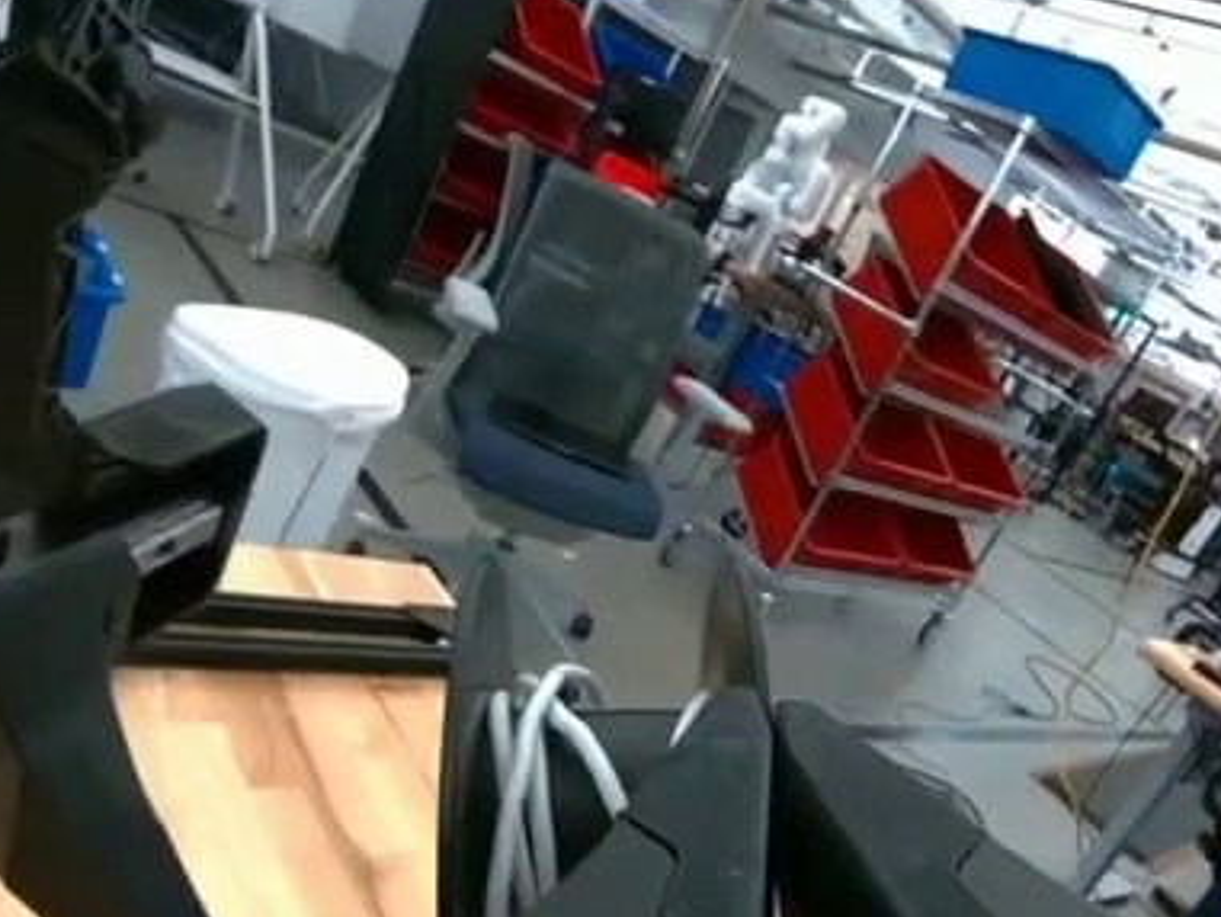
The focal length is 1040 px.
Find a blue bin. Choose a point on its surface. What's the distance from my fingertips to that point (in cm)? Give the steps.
Where the fingertips would meet: at (772, 737), depth ≈ 10.9 cm
Blue bin: at (1068, 91), depth ≈ 283.3 cm
Forward = object depth − fingertip depth = 283.3 − 10.9 = 272.4 cm
Right of the fingertips ≈ 108.0 cm
Down from the fingertips ≈ -130.4 cm
Distance = √(forward² + right² + down²) = √(272.4² + 108.0² + (-130.4)²) = 320.7 cm
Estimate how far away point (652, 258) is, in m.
2.552
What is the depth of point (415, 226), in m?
4.306
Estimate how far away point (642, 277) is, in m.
2.553
